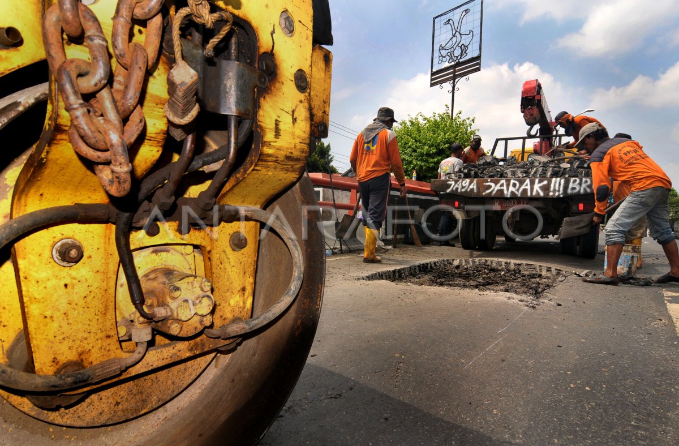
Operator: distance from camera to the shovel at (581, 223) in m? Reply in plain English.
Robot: The camera is 4.46 m from the shovel at (581, 223).
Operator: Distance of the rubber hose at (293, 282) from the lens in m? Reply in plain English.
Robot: 1.49 m or so.
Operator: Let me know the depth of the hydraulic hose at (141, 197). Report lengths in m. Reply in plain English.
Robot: Close to 1.35 m.
